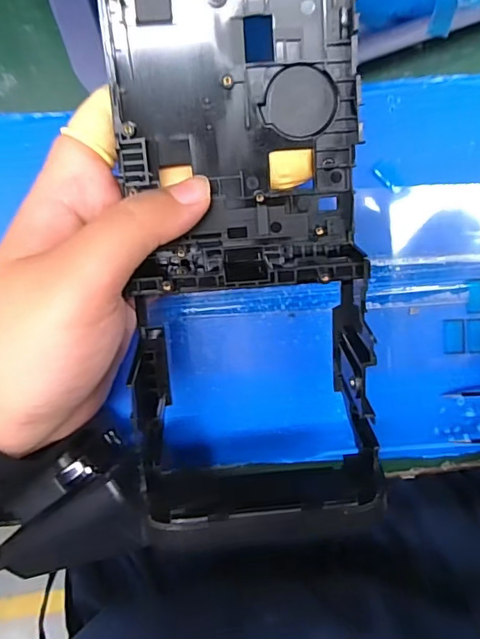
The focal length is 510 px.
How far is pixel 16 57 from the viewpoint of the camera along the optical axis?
20.1 centimetres

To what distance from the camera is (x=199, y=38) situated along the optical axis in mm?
141

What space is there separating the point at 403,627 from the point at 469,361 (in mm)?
102

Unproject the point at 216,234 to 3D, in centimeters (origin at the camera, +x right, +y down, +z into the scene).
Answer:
(-0.7, -3.0, 16.3)

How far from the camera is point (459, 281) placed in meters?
0.201

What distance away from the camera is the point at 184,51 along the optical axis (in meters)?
0.142

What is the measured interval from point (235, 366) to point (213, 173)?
87 millimetres

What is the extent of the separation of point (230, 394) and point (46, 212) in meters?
0.107

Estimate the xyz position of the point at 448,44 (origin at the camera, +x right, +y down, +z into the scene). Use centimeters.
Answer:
(8.5, -11.4, 19.2)

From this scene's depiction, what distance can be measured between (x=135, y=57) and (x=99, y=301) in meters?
0.074

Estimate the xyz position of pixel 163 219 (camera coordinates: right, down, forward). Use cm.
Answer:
(-2.2, -3.1, 14.4)

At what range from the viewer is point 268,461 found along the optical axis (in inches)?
8.66

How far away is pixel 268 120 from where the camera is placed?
0.151m

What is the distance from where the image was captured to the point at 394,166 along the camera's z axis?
0.643 ft

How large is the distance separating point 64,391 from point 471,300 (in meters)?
0.155

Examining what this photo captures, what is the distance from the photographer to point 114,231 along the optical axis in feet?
0.454

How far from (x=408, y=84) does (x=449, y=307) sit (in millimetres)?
91

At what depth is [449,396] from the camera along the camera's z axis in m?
0.210
